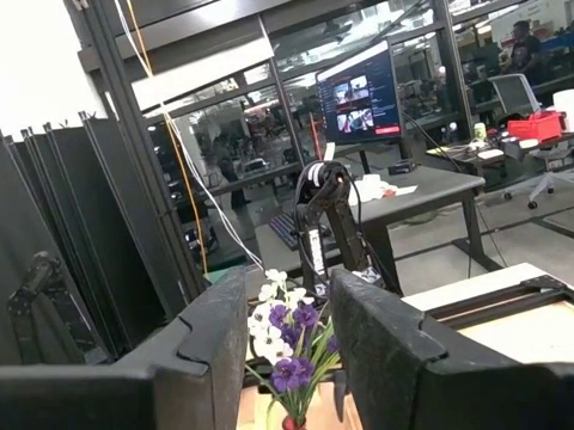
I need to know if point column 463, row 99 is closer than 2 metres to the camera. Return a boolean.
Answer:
false
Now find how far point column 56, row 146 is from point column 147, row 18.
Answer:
Close to 1.46 metres.
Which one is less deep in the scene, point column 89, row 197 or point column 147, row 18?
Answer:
That's point column 89, row 197.
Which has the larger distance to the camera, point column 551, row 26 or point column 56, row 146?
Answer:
Point column 551, row 26 is more distant.
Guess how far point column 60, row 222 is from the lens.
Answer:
2.47 metres or so.
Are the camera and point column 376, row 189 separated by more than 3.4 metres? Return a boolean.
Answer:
false
